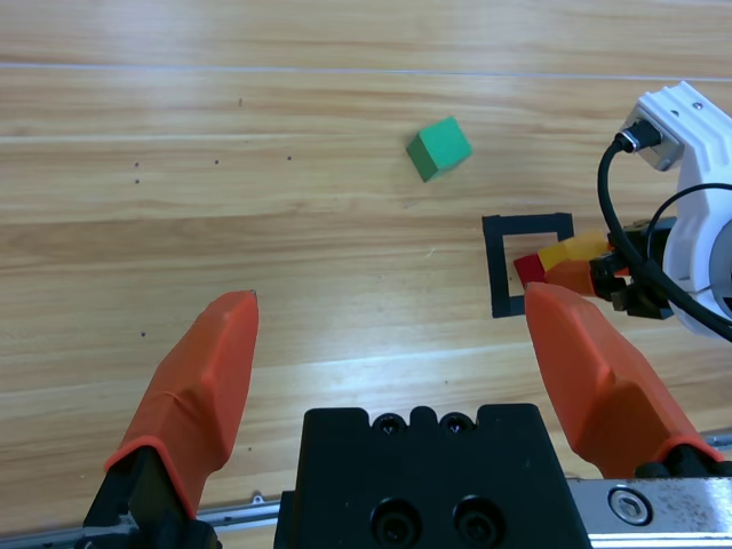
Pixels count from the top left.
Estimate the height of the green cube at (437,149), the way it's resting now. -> About 4.0 cm
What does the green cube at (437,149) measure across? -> About 5.2 cm
